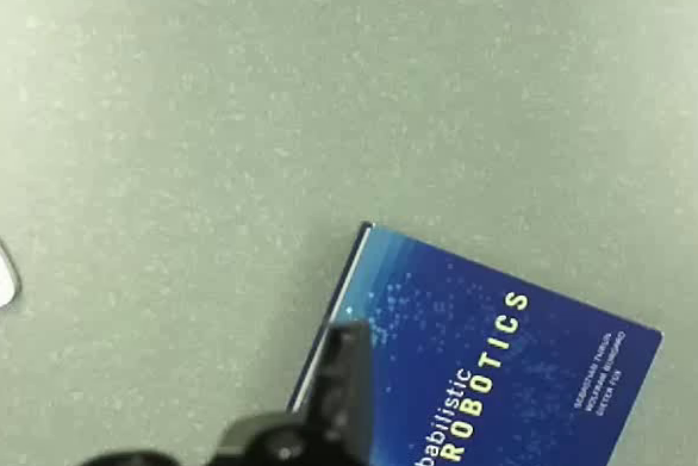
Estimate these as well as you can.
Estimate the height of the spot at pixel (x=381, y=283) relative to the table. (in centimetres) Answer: Its height is 3.7 centimetres.
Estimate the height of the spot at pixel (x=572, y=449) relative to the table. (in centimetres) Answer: Its height is 4.1 centimetres.
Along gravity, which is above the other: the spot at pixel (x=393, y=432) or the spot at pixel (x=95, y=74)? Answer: The spot at pixel (x=393, y=432) is higher.
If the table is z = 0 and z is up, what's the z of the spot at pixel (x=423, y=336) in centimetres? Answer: It's 3.9 centimetres up.
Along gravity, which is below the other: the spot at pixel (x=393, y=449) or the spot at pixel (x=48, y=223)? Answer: The spot at pixel (x=48, y=223) is lower.
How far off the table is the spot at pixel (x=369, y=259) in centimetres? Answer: It's 3.6 centimetres up.
